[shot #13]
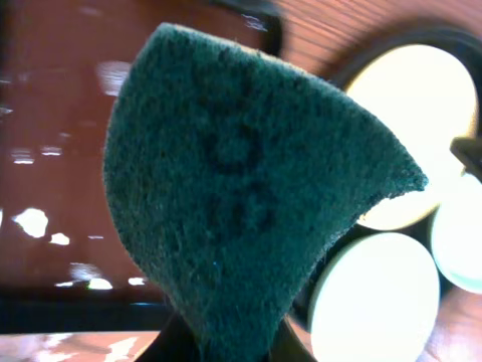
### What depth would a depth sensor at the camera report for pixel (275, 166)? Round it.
Approximately 6 cm.

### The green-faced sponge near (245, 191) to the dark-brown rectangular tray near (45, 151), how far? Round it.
Roughly 22 cm.

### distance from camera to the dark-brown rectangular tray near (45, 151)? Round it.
Around 23 cm.

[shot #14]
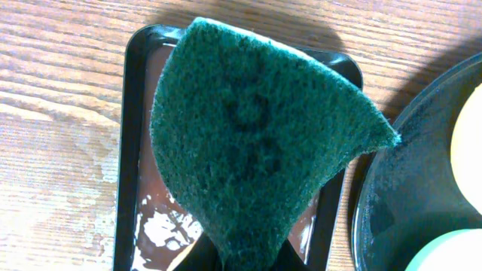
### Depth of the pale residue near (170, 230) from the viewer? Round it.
The pale residue near (170, 230) sits about 24 cm away.

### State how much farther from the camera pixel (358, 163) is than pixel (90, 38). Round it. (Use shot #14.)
My estimate is 4 cm.

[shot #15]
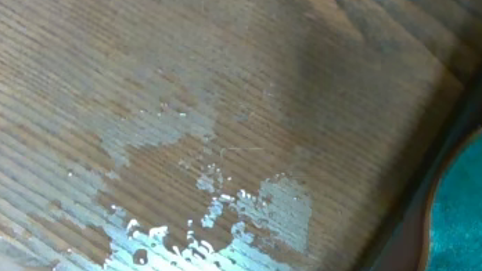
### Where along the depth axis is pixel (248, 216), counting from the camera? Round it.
Depth: 24 cm.

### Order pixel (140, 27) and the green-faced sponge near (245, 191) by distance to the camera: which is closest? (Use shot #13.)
The closer one is the green-faced sponge near (245, 191).

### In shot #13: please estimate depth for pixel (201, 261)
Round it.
6 cm or so.

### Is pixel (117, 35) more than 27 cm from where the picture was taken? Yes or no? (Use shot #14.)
no

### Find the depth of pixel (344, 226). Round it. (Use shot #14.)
Somewhere near 26 cm.

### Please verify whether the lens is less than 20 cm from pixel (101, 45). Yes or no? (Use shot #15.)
no

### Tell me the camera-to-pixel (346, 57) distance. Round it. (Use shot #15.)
I'd estimate 23 cm.

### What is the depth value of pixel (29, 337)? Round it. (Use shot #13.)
I'd say 27 cm.

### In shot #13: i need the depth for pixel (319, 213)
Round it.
It's roughly 7 cm from the lens.

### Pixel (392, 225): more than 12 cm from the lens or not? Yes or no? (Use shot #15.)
yes

